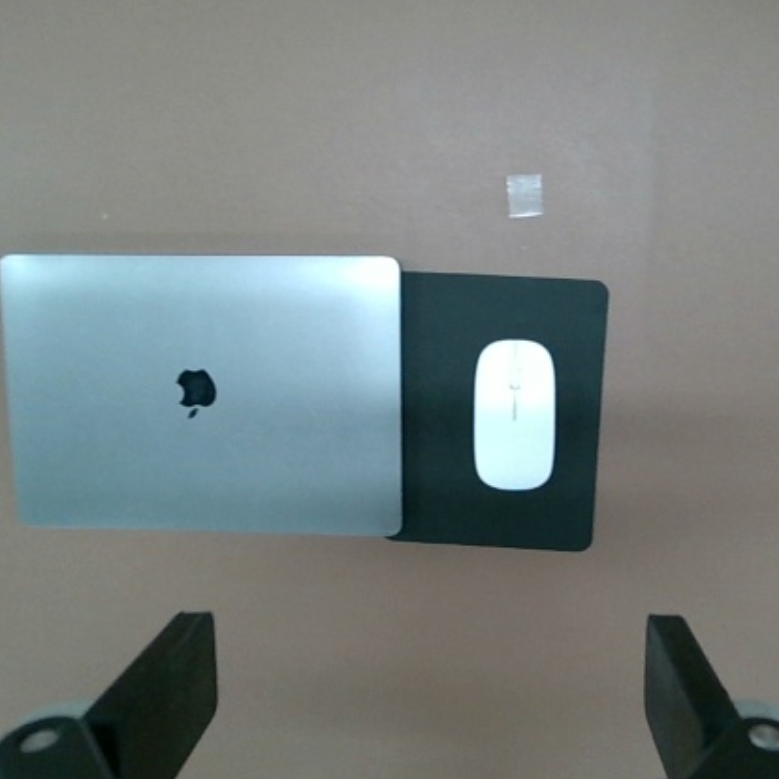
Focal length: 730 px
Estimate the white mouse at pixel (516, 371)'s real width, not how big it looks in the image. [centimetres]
5.9 cm

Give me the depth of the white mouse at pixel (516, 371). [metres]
0.539 m

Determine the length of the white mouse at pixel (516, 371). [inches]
4.5 in

